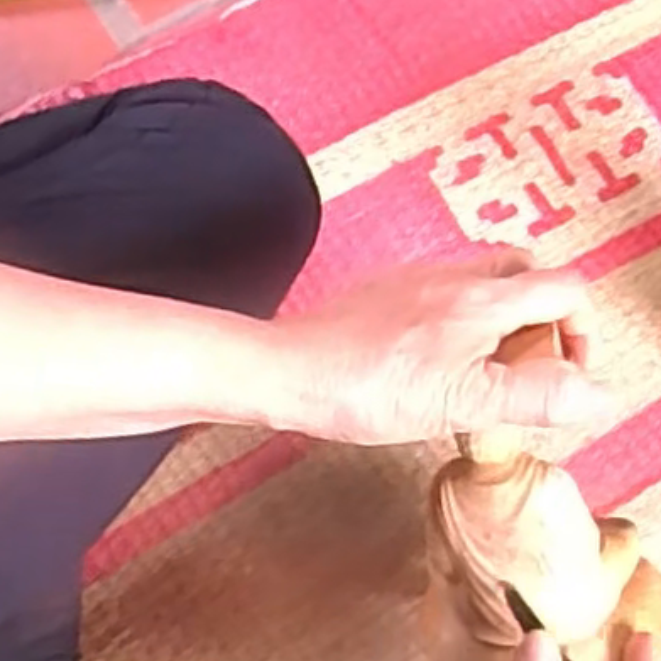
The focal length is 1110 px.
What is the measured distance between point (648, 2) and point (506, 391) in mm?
405

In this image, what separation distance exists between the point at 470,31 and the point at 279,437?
0.936 ft

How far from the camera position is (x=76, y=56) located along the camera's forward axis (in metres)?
0.69

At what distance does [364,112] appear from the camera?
668 mm

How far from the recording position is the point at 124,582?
561 mm

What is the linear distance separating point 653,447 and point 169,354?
316 millimetres

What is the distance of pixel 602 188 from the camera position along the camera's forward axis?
0.65 m

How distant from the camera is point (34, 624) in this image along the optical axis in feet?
1.64

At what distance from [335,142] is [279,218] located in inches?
5.13

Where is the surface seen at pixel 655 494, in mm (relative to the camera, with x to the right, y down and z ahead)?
(171, 86, 578)

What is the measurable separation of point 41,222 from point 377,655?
10.24 inches

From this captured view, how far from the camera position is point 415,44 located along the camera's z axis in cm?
68.3

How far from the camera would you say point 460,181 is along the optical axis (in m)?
0.64

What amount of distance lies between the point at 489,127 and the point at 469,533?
0.950 feet

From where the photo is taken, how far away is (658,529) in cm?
56.9

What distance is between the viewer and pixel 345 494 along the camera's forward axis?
58.3 cm

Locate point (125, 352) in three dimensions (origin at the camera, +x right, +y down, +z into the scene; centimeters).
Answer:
(-6.8, 0.7, 37.3)

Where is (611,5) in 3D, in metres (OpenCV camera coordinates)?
(0.177, -0.204, 0.691)
